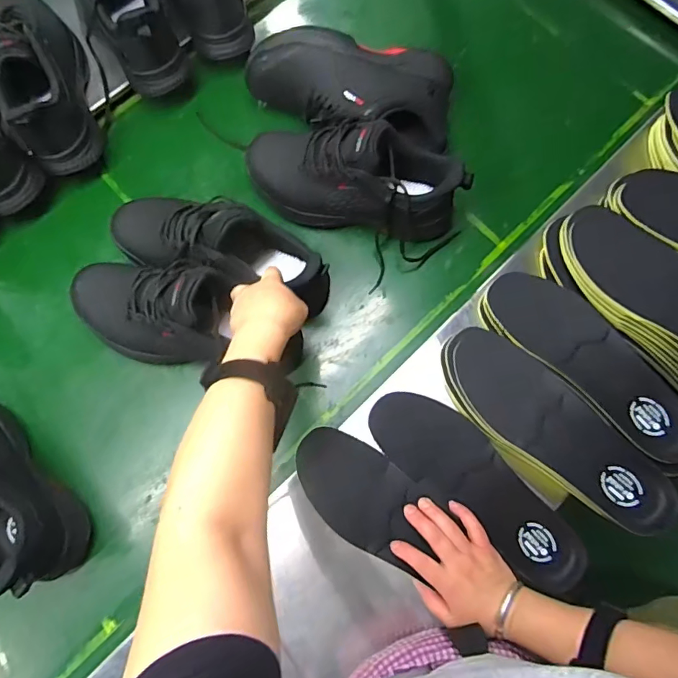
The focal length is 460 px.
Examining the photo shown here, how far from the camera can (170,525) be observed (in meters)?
0.280

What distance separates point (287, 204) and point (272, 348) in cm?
28.7

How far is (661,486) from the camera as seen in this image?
0.467 metres

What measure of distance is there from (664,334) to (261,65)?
579 mm

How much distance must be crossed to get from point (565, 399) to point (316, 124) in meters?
0.459

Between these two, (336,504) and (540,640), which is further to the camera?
(336,504)

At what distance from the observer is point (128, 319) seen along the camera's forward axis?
1.704 ft

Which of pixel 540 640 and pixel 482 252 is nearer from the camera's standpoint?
pixel 540 640

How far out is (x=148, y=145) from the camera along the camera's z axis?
2.200 feet

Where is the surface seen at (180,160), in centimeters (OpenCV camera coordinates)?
(-22.8, -25.7, 66.1)

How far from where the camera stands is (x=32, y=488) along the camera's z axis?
49.3cm

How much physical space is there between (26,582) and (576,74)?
0.948 metres

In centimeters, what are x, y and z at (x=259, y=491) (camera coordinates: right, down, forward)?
(-5.6, 10.7, 32.3)

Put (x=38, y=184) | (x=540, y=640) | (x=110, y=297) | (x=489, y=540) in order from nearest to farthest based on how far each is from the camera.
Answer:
1. (x=540, y=640)
2. (x=489, y=540)
3. (x=110, y=297)
4. (x=38, y=184)

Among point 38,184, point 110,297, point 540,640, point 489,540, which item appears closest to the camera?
point 540,640

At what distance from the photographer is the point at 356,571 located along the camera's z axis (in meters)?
0.612

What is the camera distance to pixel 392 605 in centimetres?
58.4

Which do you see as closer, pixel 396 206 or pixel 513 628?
pixel 513 628

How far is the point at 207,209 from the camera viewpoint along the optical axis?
0.508 metres

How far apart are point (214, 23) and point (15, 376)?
55.8cm

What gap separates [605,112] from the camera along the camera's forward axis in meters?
0.687

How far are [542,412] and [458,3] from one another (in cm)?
63.4

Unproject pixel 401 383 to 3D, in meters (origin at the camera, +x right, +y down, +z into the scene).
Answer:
(0.077, 0.055, 0.568)
